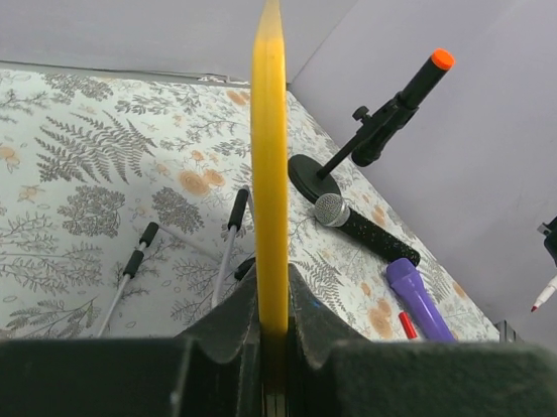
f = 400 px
Say the depth of the surface at x=530, y=39. I need it in mm. Digits only.
735
Say the depth of the surface at x=394, y=107. I need it in mm. Digits only.
593
Say the depth of the surface at x=109, y=113. I need it in mm. Digits only.
460
Say the depth of the surface at x=93, y=155. I need it in mm. Digits only.
401
Say the depth of the surface at x=58, y=144. I need it in mm. Digits only.
380
Say the depth of the surface at x=77, y=205. I need it in mm. Digits only.
348
Estimate the distance between the camera and the surface at x=162, y=114. I need it in mm. Digits only.
530
